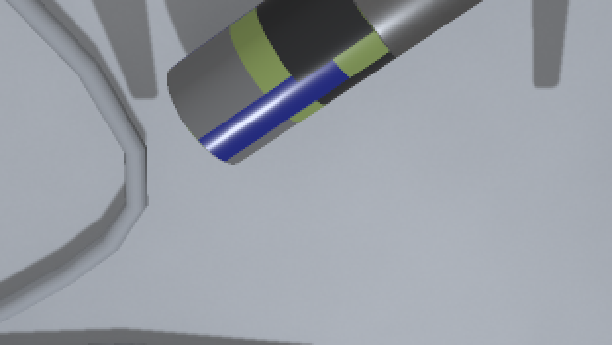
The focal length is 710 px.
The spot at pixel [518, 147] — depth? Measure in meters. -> 0.125 meters.
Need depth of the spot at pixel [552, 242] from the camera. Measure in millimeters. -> Depth: 134 millimeters.
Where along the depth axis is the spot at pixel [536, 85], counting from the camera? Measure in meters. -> The depth is 0.119 meters.
